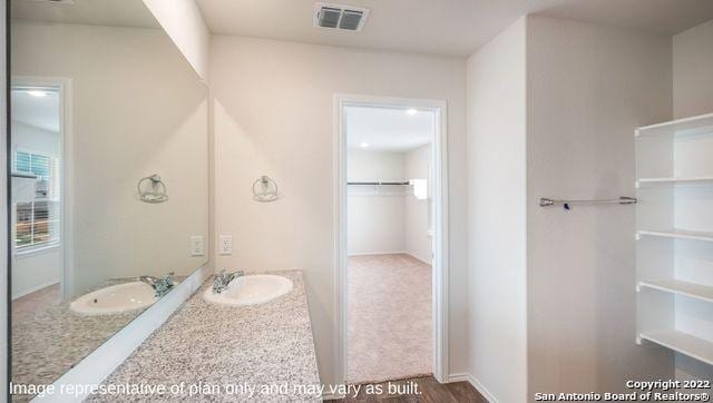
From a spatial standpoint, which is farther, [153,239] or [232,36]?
[232,36]

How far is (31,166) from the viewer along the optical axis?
65 cm

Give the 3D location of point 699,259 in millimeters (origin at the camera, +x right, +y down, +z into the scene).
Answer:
(2210, 377, 1825)

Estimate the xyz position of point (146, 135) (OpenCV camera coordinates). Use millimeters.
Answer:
(-855, -270, 1151)

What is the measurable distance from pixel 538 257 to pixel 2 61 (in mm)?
2252

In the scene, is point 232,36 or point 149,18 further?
point 232,36

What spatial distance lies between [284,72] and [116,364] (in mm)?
1814

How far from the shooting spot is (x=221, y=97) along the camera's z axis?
1.91 m

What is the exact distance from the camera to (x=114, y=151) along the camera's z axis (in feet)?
3.10

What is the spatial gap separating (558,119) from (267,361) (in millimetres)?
2035

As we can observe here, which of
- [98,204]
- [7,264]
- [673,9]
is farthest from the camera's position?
[673,9]

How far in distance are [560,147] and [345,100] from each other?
56.6 inches

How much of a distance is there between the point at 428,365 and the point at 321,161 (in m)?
1.89

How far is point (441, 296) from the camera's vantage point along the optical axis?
2197mm

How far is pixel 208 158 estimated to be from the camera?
1.88 metres

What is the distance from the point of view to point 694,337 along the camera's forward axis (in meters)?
1.83

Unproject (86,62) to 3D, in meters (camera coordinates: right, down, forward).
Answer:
(-0.77, -0.40, 0.81)

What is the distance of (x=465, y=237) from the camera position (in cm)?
225

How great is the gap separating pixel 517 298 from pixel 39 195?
2.16 meters

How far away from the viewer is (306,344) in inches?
41.6

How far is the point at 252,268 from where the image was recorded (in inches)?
76.5

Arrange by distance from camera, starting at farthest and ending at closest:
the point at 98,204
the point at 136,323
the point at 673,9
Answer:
the point at 673,9, the point at 136,323, the point at 98,204

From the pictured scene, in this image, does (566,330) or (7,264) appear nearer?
(7,264)
